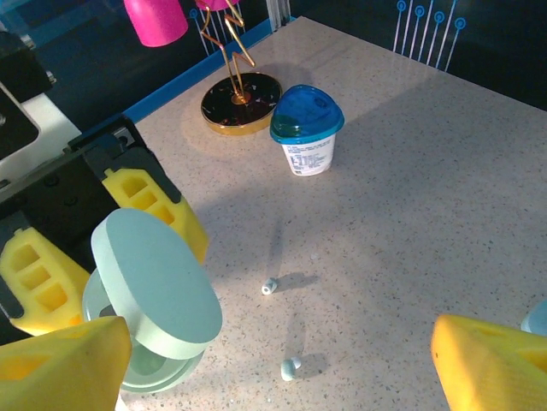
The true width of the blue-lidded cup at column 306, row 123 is 89 millimeters.
